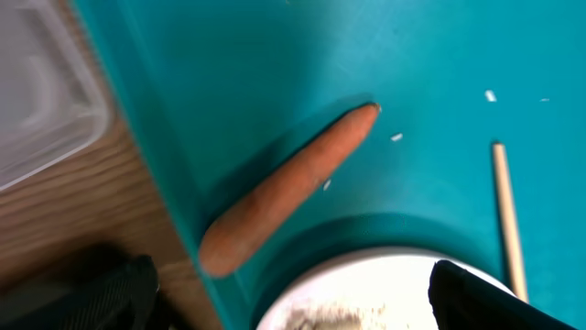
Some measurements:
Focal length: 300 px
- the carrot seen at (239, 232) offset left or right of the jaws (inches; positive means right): -1.1
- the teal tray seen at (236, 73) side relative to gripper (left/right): left
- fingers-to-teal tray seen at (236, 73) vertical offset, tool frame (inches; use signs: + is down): -1.9
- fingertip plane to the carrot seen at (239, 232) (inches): 2.2
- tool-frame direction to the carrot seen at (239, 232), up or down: down
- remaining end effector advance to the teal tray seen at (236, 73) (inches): 3.4
